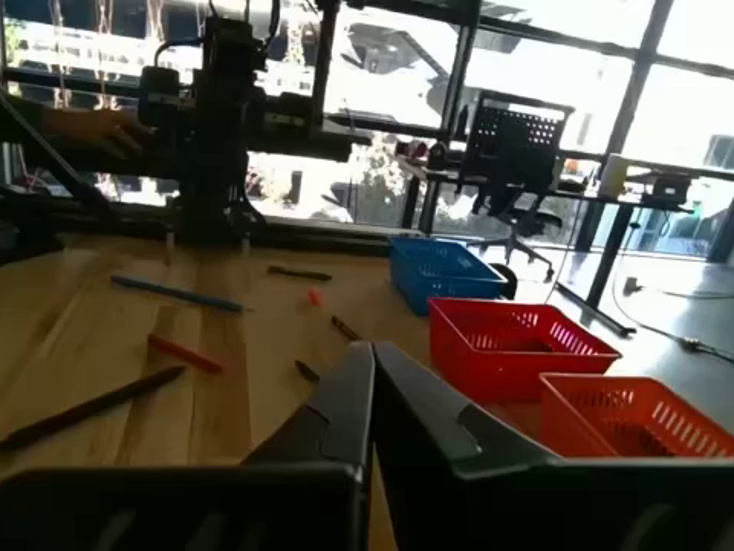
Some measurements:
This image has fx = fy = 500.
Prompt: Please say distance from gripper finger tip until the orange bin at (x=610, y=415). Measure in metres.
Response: The gap is 0.380 metres.

